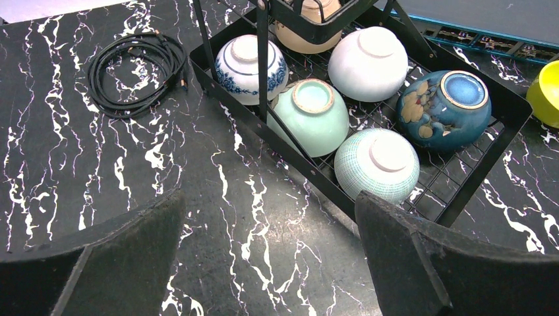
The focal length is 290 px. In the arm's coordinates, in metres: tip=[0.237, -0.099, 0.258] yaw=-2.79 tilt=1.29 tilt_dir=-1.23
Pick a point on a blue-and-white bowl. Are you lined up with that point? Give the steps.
Blue-and-white bowl: at (377, 160)
Going straight down, the gripper lands at: (268, 249)
Gap right in the picture ≈ 0.126 m
Gap up in the picture ≈ 0.090 m
Picture right, in the arm's axes = (cos(yaw), sin(yaw)) = (cos(-2.79), sin(-2.79)) = (-0.939, -0.344)
Picture up, in the arm's axes = (-sin(yaw), cos(yaw)) = (0.344, -0.939)
Move = gap right * picture right + gap up * picture up = 0.126 * (-0.939, -0.344) + 0.090 * (0.344, -0.939) = (-0.087, -0.128) m
New position = tip + move = (0.237, -0.099) + (-0.087, -0.128) = (0.150, -0.227) m
Length of the move = sqrt((-0.087)^2 + (-0.128)^2) = 0.155 m
Lined up (within 0.02 m)? 0.155 >= 0.02, so no
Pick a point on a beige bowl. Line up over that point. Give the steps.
Beige bowl: at (286, 37)
Going straight down, the gripper lands at: (268, 249)
Gap right in the picture ≈ 0.026 m
Gap up in the picture ≈ 0.326 m
Picture right, in the arm's axes = (cos(yaw), sin(yaw)) = (cos(-2.79), sin(-2.79)) = (-0.939, -0.344)
Picture up, in the arm's axes = (-sin(yaw), cos(yaw)) = (0.344, -0.939)
Move = gap right * picture right + gap up * picture up = 0.026 * (-0.939, -0.344) + 0.326 * (0.344, -0.939) = (0.088, -0.315) m
New position = tip + move = (0.237, -0.099) + (0.088, -0.315) = (0.325, -0.414) m
Length of the move = sqrt(0.088^2 + (-0.315)^2) = 0.327 m
Lined up to begin with (within 0.02 m)? 0.327 >= 0.02, so no
